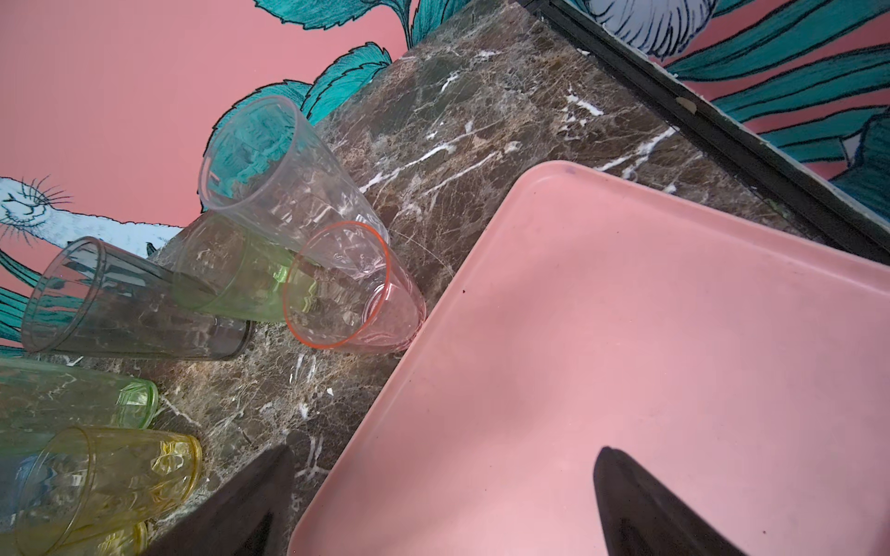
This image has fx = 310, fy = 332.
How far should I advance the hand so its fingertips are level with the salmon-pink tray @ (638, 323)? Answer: 12.1 cm from the fingertips.
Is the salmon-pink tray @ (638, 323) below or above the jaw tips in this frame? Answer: In the frame, the salmon-pink tray @ (638, 323) is above the jaw tips.
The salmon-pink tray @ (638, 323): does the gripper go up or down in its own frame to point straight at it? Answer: You'd move down.
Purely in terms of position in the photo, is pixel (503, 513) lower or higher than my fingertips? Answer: Pixel (503, 513) is lower in the photo.
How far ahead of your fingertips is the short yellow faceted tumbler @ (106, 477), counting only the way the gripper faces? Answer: The short yellow faceted tumbler @ (106, 477): 9.2 cm.
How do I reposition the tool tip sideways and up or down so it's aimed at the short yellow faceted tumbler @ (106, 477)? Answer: Slide 25.3 cm left and 13.9 cm down.
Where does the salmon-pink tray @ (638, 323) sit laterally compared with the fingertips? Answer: I'd say 13.9 cm right.
